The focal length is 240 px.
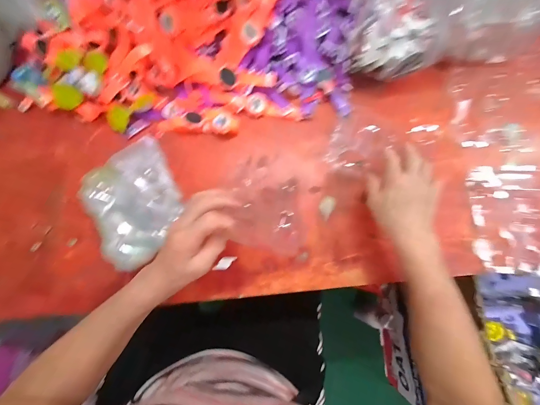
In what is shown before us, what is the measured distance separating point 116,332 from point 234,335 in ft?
1.149

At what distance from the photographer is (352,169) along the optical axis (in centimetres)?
41.1

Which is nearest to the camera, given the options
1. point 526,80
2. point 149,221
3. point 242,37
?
point 149,221

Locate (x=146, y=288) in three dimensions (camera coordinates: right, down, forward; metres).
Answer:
(-0.141, 0.099, 0.279)

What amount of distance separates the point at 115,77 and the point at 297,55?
331mm

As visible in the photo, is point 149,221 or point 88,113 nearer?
point 149,221

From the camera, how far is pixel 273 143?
436mm

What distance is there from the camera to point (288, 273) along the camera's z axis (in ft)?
1.254

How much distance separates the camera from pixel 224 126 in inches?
16.98

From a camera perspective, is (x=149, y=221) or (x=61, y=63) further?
(x=61, y=63)

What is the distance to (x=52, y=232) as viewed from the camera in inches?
15.85

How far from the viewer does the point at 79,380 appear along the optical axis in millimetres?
273

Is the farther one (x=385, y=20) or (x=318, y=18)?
(x=318, y=18)

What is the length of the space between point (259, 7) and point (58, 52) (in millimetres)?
375

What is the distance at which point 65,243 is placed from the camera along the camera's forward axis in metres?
0.394

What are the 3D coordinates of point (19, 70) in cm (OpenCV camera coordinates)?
(-48.9, -25.7, 47.4)

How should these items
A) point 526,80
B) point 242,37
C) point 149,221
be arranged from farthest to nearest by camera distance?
point 526,80 > point 242,37 > point 149,221

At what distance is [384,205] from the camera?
32.6cm

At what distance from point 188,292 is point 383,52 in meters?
0.504

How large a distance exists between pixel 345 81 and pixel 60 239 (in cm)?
55.7

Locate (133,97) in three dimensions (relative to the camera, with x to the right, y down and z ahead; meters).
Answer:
(-0.262, -0.202, 0.467)

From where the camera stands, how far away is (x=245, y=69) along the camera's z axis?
43.9 centimetres

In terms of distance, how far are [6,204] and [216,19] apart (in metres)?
0.485
